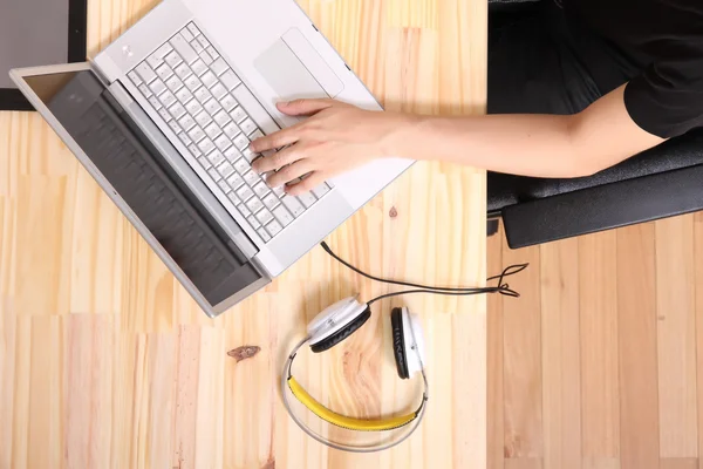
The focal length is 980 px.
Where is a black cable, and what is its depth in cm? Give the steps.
Location: (439, 289)
Edges: (320, 244), (519, 293)
Span in pixels = √((519 - 320)² + (293 - 244)²) = 205 px
Physical span ≈ 28.0 cm
Distance from the camera = focal length · physical span / span in pixels = 980 · 28.0 / 205 = 133.9 cm
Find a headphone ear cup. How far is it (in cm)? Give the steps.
Location: (398, 342)
Edges: (395, 307), (403, 379)
Span in pixels = √((403 - 395)² + (379 - 307)²) = 72 px
Physical span ≈ 9.1 cm
Distance from the camera = focal length · physical span / span in pixels = 980 · 9.1 / 72 = 123.9 cm
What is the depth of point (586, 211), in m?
1.287
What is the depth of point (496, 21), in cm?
151.0
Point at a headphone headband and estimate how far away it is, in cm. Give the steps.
Location: (345, 419)
Edges: (282, 395), (417, 426)
Span in pixels = √((417 - 282)² + (426 - 395)²) = 139 px
Physical span ≈ 17.6 cm
Distance from the camera = focal length · physical span / span in pixels = 980 · 17.6 / 139 = 124.1 cm
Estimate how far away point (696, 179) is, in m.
1.259
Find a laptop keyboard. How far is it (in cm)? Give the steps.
Location: (217, 126)
Edges: (163, 46), (285, 226)
Span in pixels = √((285 - 163)² + (226 - 46)²) = 217 px
Physical span ≈ 27.3 cm
Distance from the camera = focal length · physical span / span in pixels = 980 · 27.3 / 217 = 123.3 cm
